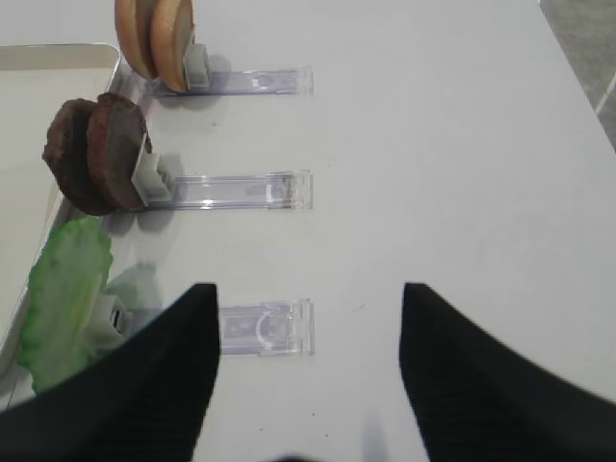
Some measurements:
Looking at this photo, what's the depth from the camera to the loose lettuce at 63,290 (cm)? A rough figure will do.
24 centimeters
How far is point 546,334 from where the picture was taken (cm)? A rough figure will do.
31 centimeters
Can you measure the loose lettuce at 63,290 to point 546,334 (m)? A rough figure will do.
0.29 meters
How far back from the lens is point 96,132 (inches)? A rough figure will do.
12 inches
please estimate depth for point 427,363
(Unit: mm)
101 millimeters
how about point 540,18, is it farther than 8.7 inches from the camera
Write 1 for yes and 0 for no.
1
